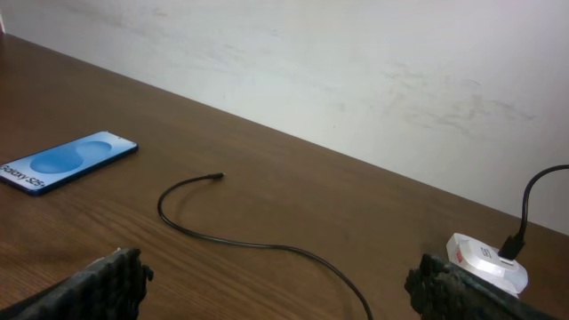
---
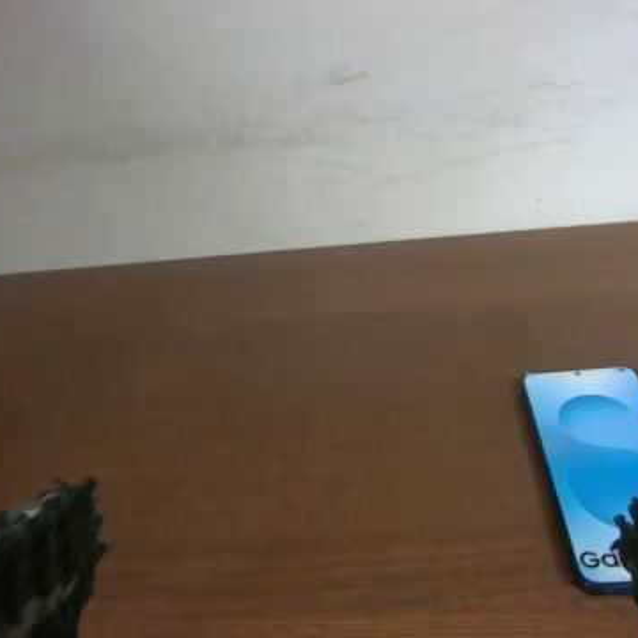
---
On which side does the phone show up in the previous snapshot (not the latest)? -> Left
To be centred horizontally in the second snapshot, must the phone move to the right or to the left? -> Left
